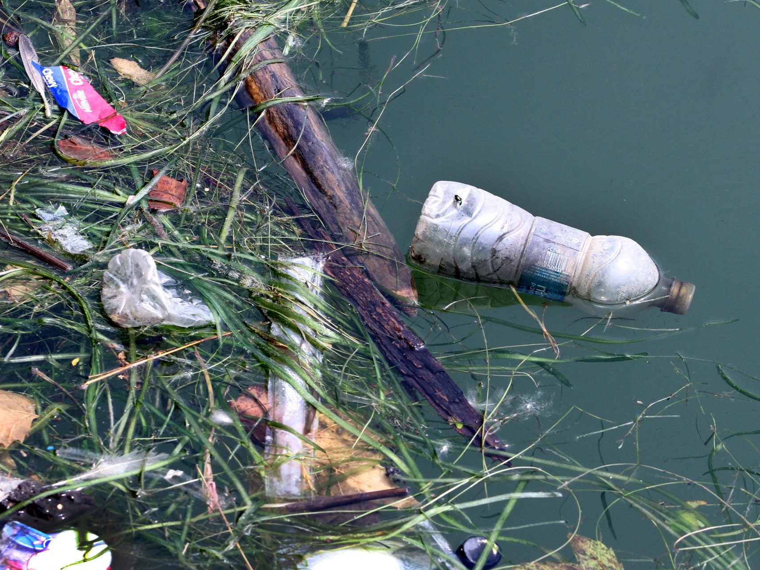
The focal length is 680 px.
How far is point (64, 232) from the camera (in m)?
2.725
